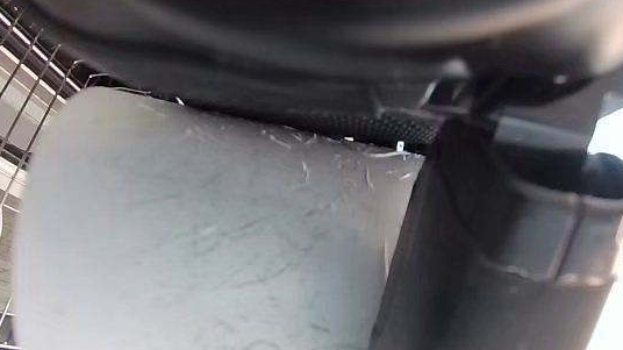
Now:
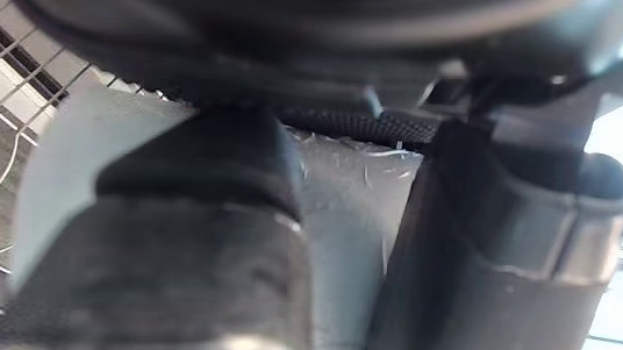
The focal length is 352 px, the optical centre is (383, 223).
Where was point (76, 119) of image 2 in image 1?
moved
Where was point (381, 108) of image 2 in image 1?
on the gripper
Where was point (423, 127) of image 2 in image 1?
on the gripper
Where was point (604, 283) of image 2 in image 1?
on the gripper
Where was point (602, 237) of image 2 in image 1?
on the gripper
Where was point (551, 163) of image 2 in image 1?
on the gripper
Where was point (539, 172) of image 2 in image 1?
on the gripper
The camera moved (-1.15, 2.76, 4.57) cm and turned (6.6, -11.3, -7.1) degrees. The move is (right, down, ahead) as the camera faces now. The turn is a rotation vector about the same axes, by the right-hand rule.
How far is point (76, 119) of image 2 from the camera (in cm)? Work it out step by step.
Same point in image 1: it moved, so can't triangulate
Estimated depth: about 7.7 cm
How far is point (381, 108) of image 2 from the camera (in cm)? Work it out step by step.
Same point in image 1: it moves with the camera, so can't triangulate
Estimated depth: about 6.1 cm
